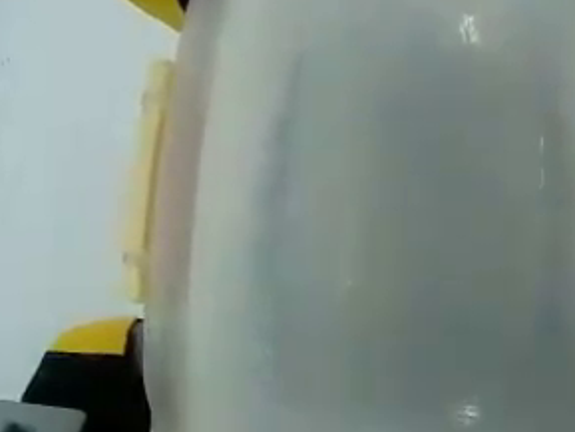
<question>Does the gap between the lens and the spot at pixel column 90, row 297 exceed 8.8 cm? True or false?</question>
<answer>True</answer>
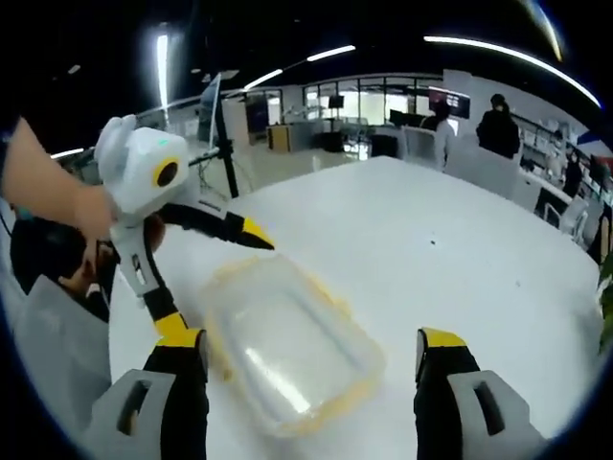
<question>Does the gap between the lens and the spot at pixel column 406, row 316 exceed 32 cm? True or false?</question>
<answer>False</answer>
